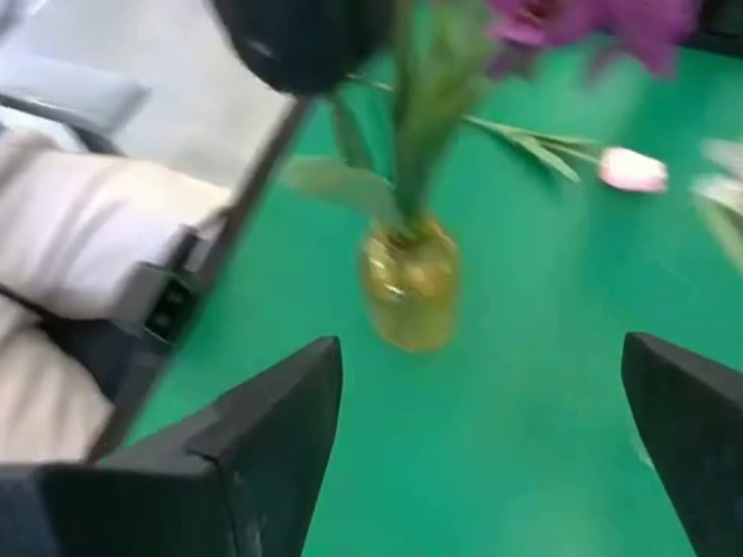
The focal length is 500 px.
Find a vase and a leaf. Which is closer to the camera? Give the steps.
Vase: pixel (409, 262), depth: about 28.9 cm
Leaf: pixel (344, 184), depth: about 19.0 cm
Depths: 19.0 < 28.9
Closer to the camera: leaf
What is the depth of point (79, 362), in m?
0.605
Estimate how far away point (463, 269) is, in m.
0.420
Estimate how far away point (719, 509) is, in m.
0.076
